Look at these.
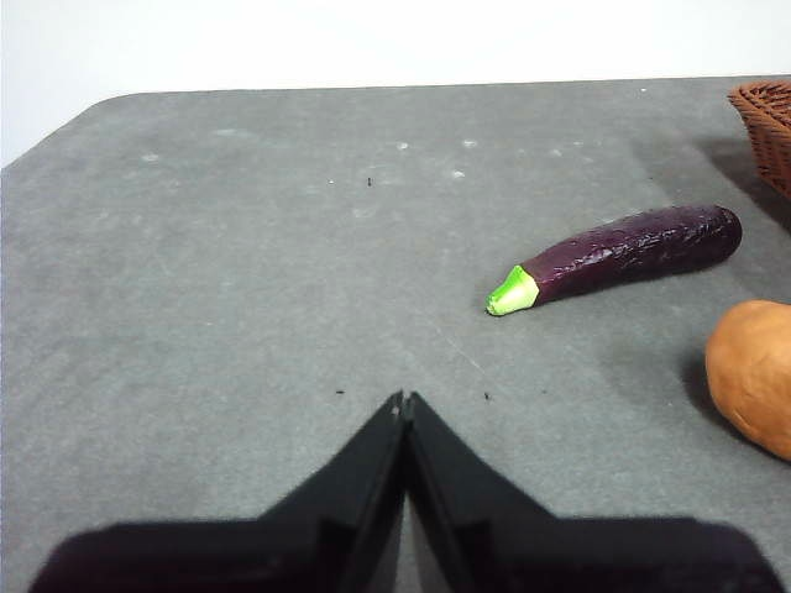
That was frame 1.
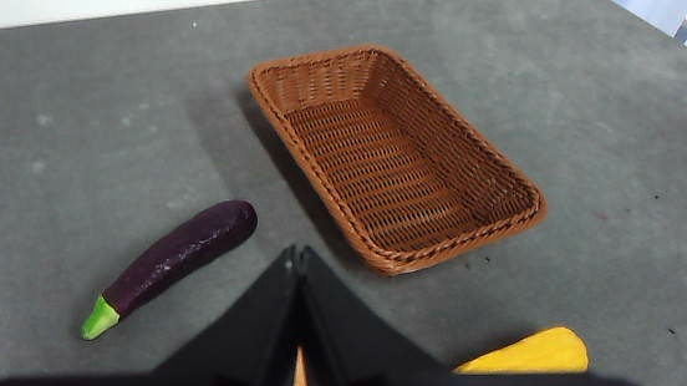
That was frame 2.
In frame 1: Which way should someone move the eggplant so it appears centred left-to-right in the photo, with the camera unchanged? Left
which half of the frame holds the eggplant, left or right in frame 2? Left
